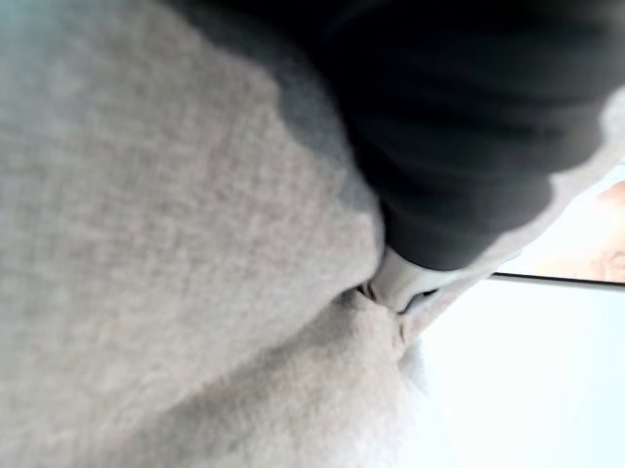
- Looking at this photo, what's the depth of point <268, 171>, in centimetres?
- 6.1 cm.
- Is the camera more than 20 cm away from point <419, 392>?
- No.
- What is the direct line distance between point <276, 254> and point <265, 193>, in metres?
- 0.015 m.
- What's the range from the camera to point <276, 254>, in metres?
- 0.069 m.
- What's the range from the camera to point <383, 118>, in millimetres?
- 63 mm.
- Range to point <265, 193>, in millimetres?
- 62 mm.
